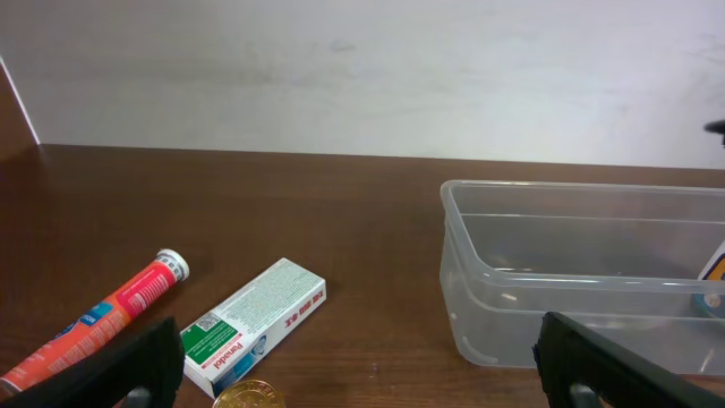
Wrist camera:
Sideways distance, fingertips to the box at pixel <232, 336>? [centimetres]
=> Something like 9.5 cm left.
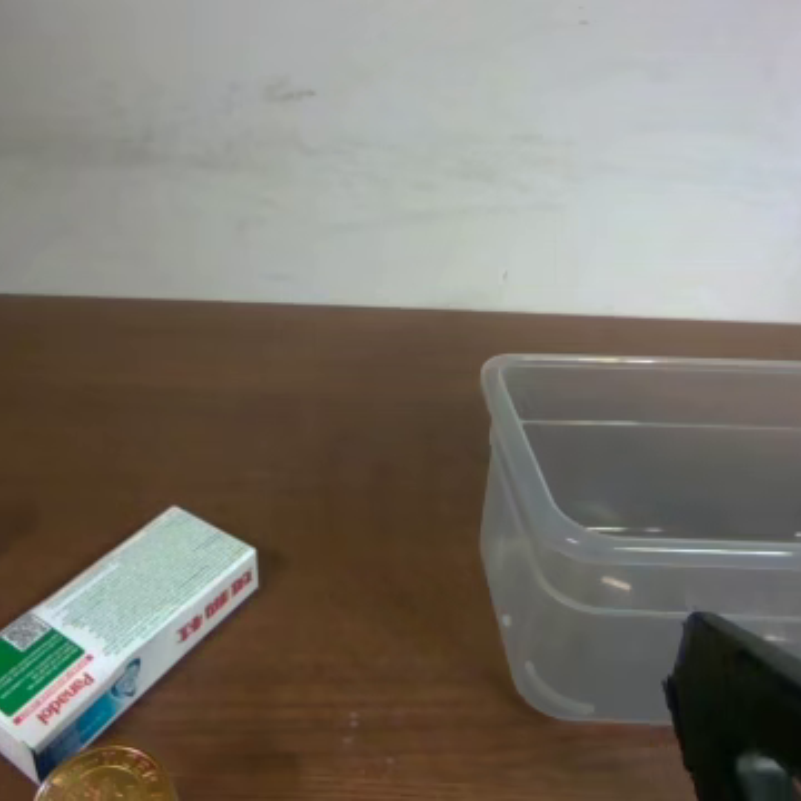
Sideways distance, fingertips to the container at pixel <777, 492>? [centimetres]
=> Something like 22.6 cm right.
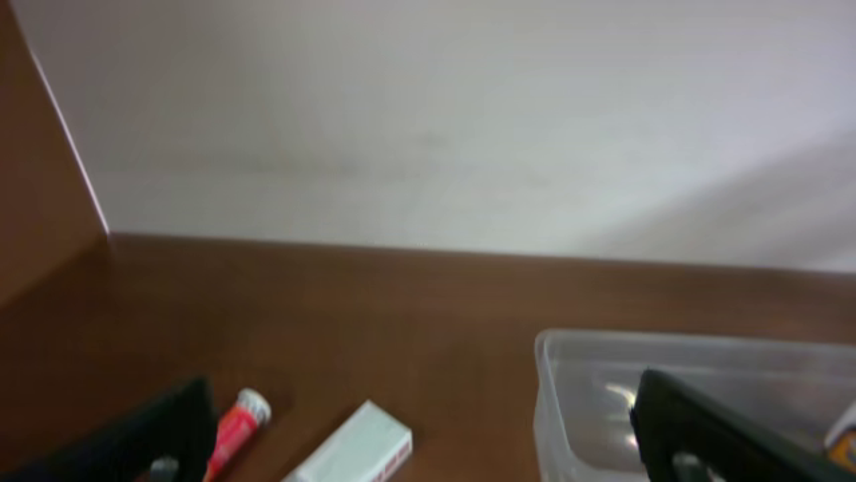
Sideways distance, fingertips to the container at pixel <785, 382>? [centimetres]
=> Something like 30.5 cm right.
